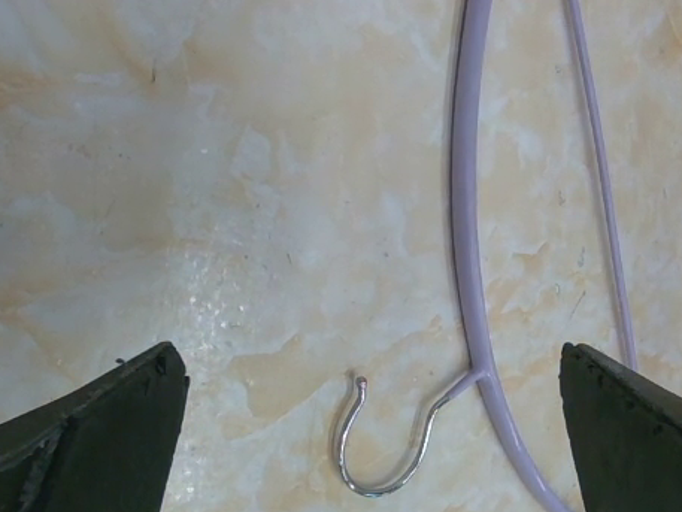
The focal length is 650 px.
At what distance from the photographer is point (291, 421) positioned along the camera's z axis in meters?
0.24

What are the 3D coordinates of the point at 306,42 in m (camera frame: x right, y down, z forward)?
(-0.012, -0.074, 0.227)

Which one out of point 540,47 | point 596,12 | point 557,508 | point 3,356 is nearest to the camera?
point 3,356

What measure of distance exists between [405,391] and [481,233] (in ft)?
0.26

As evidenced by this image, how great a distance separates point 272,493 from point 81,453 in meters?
0.15

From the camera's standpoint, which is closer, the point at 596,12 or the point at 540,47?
the point at 540,47

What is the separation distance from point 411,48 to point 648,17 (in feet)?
0.60

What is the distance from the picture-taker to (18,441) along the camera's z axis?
90mm

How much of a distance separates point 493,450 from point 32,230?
23.0 centimetres

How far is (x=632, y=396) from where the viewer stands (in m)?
0.10

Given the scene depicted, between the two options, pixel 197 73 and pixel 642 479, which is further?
pixel 197 73

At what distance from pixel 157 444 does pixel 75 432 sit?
3.7 cm

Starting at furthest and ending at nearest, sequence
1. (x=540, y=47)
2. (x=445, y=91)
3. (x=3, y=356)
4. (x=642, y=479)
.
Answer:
(x=540, y=47) > (x=445, y=91) > (x=3, y=356) > (x=642, y=479)

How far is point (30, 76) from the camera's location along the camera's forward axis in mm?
178

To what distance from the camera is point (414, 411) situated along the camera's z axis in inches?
10.88

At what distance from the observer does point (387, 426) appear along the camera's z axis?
0.878 feet

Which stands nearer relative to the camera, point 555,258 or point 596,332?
point 555,258

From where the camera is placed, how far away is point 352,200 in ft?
0.81

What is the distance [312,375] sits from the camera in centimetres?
24.3

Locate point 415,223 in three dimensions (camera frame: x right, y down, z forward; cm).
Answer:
(3.1, -1.3, 26.5)

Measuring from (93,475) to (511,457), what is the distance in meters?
0.26

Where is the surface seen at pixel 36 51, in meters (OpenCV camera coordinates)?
(-0.082, -0.055, 0.179)

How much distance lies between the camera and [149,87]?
19.7 centimetres
